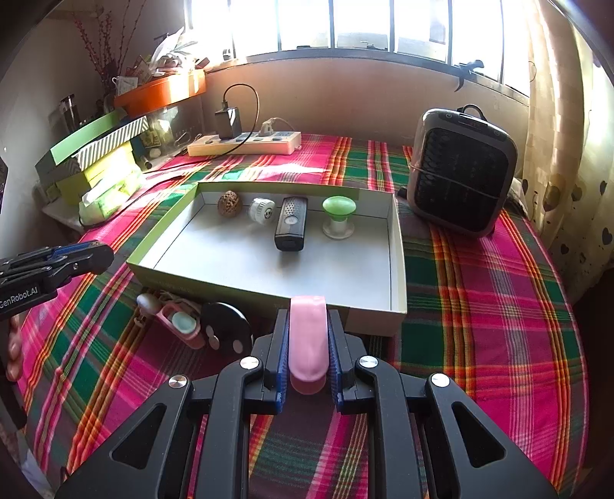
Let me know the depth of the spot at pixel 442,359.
14.2 cm from the camera.
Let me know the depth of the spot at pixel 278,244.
21.6 cm from the camera.
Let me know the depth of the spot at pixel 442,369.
13.7 cm from the camera.
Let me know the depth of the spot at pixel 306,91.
48.0 cm from the camera.
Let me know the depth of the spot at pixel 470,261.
20.6 cm from the camera.
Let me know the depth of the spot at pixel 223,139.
43.9 cm from the camera.
